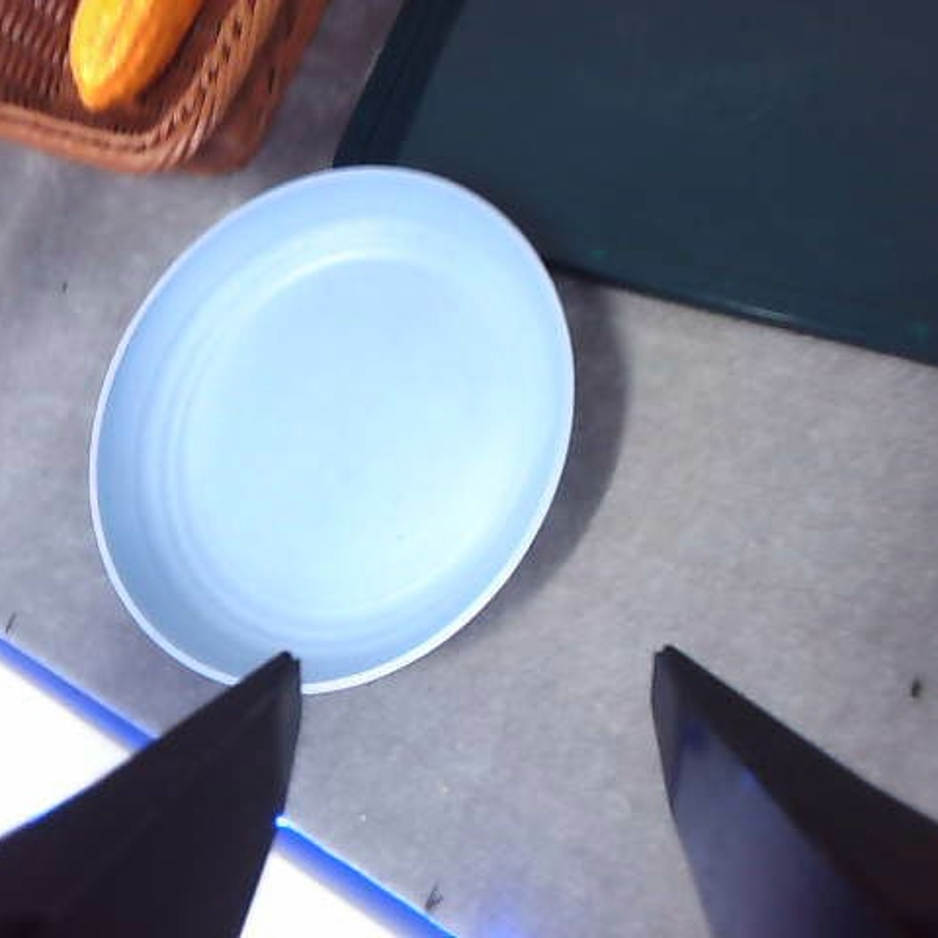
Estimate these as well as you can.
Need to know: does aligning with the basket at column 208, row 118 require a leftward move of the jaws? (yes/no) -> Yes.
you need to point at the basket at column 208, row 118 - up or down in your camera picture? Tell me briefly. -> It's up.
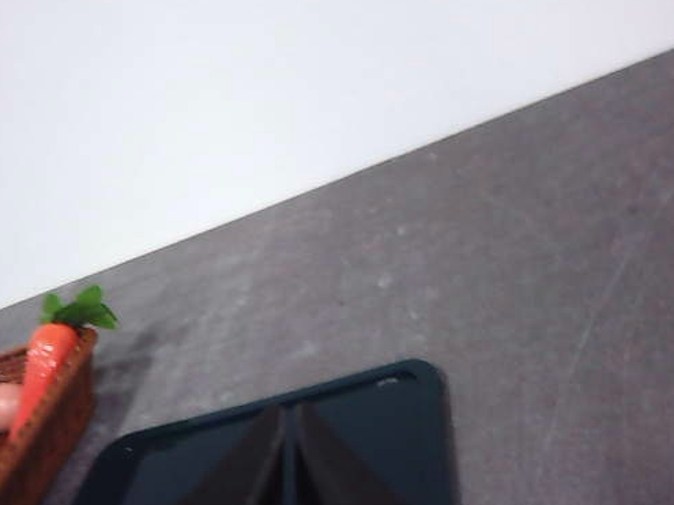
Need to know: does aligning with the black tray at column 384, row 425 require a leftward move of the jaws? (yes/no) -> No.
you need to point at the black tray at column 384, row 425 - up or down in your camera picture? Tell me briefly. -> It's down.
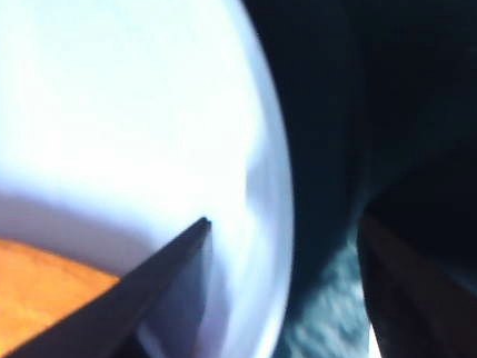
Need to know: does aligning with the plate at column 86, row 69 require a leftward move of the jaws? (yes/no) -> Yes.
you need to point at the plate at column 86, row 69 - up or down in your camera picture? Tell me briefly. -> It's up.
